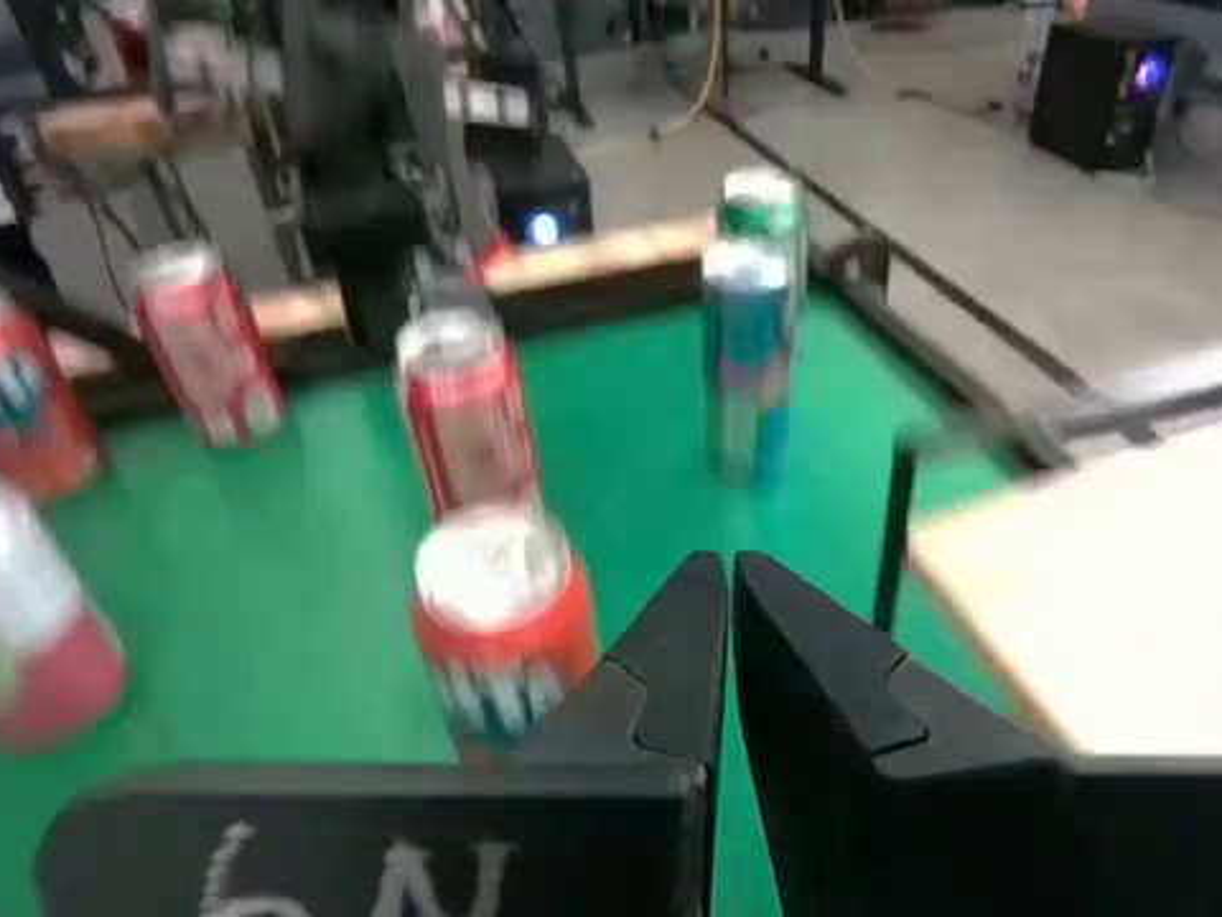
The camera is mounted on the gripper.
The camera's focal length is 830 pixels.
Would it be wrong to deny that the blue can located at x=749, y=334 is to the left of the red can located at x=459, y=383, from the camera's perspective? -> No.
If something is placed just left of the red can located at x=459, y=383 in the picture, is it on the side of the red can located at x=459, y=383 that faces the blue can located at x=749, y=334? -> No.
